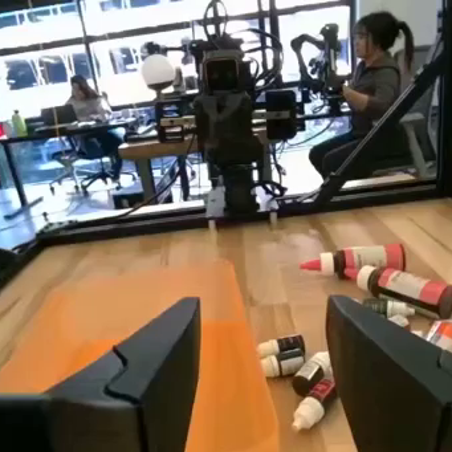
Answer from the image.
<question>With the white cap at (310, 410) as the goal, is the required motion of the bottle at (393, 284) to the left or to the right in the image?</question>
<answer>left</answer>
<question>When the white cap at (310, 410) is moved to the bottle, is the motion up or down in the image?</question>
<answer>up</answer>
